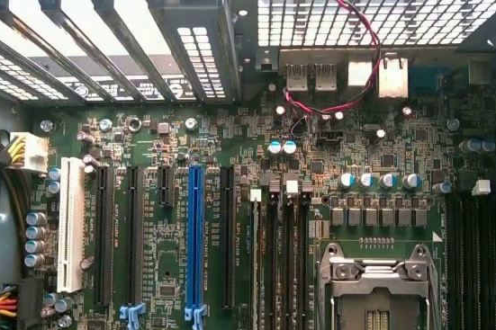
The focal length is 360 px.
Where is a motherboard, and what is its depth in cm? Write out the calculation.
Pixel: (220, 226)
Edge pixels: (38, 257), (444, 244)
Apparent size = sqrt((444 - 38)^2 + (257 - 244)^2) = 406 px
Actual size: about 26.8 cm
Depth = focal length * actual size / apparent size = 360 * 26.8 / 406 = 23.8 cm
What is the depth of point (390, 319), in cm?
22.2
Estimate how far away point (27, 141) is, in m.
0.220
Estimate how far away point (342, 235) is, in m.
0.230
